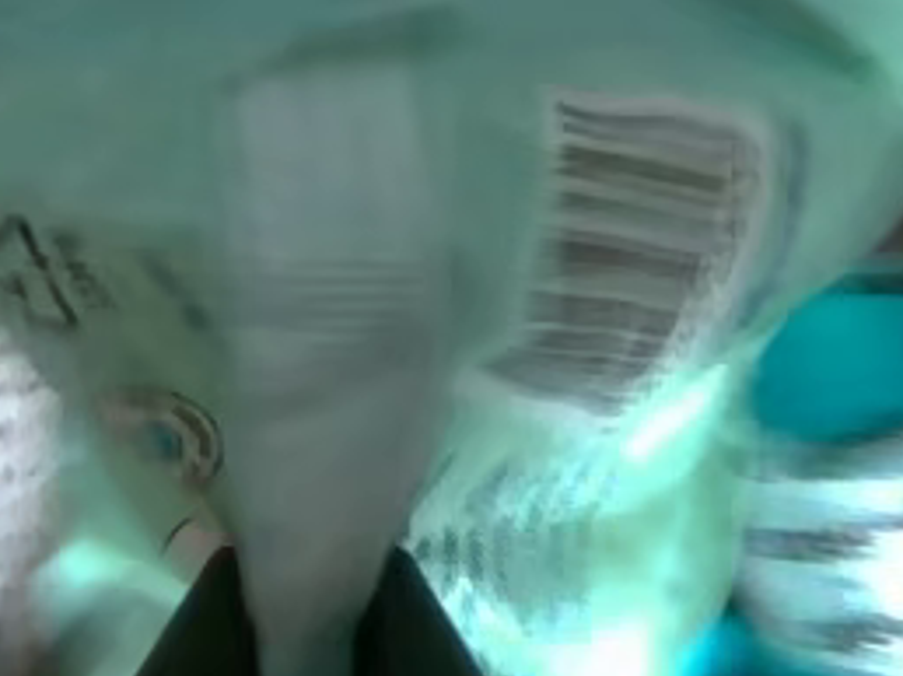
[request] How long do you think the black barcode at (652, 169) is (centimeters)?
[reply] A ruler laid along the black barcode at (652, 169) would read about 2.6 centimeters.
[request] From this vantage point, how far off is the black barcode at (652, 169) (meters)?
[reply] Relative to the camera, the black barcode at (652, 169) sits at a depth of 0.089 meters.
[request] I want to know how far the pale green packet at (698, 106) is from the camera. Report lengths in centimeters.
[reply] Along the camera's viewing axis, the pale green packet at (698, 106) is 8.9 centimeters out.
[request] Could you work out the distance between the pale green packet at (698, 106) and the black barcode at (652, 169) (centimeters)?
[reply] Taking depth into account, the pale green packet at (698, 106) and the black barcode at (652, 169) are 0.6 centimeters apart.
